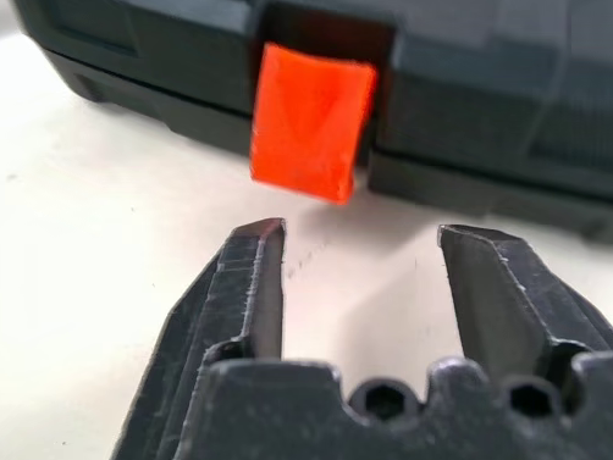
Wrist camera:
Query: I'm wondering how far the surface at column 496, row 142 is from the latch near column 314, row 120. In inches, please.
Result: distance from the latch near column 314, row 120 to the surface at column 496, row 142 is roughly 1.8 in
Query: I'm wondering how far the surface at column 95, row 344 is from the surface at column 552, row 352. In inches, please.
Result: distance from the surface at column 552, row 352 to the surface at column 95, row 344 is roughly 4.6 in
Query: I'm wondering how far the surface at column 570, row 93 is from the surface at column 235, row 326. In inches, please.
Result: distance from the surface at column 235, row 326 to the surface at column 570, row 93 is roughly 3.5 in
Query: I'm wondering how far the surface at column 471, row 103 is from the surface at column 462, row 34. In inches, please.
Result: distance from the surface at column 462, row 34 to the surface at column 471, row 103 is roughly 0.6 in
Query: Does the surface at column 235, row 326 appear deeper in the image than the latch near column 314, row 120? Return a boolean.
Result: False
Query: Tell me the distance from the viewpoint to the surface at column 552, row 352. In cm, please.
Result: The range from the camera to the surface at column 552, row 352 is 6.3 cm.
